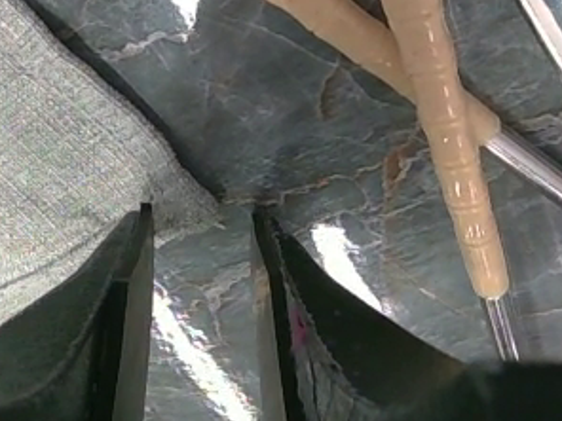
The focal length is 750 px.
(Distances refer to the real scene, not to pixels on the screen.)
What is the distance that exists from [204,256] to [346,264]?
30 mm

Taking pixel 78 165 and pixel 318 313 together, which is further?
pixel 78 165

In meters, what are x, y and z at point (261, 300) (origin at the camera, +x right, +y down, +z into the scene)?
(-0.004, 0.016, 0.140)

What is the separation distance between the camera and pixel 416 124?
0.131 meters

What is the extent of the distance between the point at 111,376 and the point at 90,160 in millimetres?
67

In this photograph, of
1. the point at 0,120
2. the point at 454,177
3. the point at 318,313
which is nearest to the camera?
the point at 318,313

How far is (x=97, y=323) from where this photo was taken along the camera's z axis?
0.091 meters

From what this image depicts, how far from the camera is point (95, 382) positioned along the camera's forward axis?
0.082 m

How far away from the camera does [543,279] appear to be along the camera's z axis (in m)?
0.151

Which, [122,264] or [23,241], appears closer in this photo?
[122,264]

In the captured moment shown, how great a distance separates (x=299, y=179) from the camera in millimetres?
143

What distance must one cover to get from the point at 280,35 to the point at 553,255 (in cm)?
6.8

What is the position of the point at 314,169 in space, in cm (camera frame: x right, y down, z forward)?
(0.6, -0.8, 14.1)

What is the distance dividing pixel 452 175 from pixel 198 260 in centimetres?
6.3

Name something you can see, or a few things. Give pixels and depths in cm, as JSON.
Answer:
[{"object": "utensils", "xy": [424, 29], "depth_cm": 10.2}]

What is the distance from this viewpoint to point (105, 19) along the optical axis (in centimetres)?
12.5

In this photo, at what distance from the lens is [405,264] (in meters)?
0.154

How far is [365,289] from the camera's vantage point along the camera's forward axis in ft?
0.527
